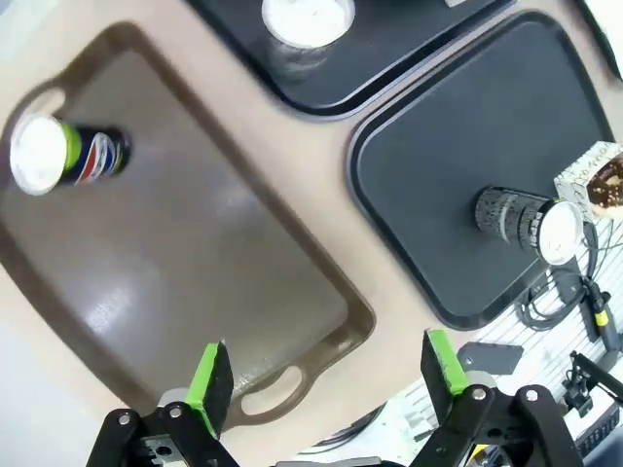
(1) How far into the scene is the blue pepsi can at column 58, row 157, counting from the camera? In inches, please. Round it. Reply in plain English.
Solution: The distance between the lens and the blue pepsi can at column 58, row 157 is 7 in.
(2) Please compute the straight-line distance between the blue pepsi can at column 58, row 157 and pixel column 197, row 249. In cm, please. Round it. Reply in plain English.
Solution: Pixel column 197, row 249 lies at a distance from the blue pepsi can at column 58, row 157 of about 16 cm.
